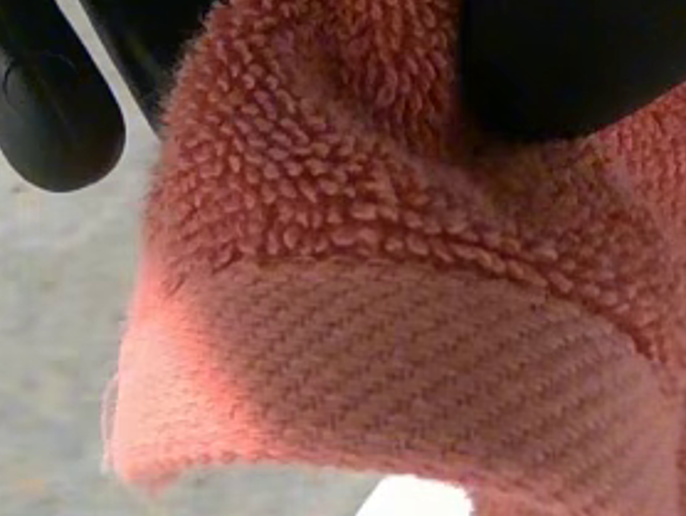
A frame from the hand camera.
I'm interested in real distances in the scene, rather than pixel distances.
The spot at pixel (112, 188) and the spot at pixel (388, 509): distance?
Straight line: 278 millimeters.
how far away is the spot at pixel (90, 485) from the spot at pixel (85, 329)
It's about 101 millimeters.
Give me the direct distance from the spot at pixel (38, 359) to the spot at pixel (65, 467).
Approximately 73 millimeters.
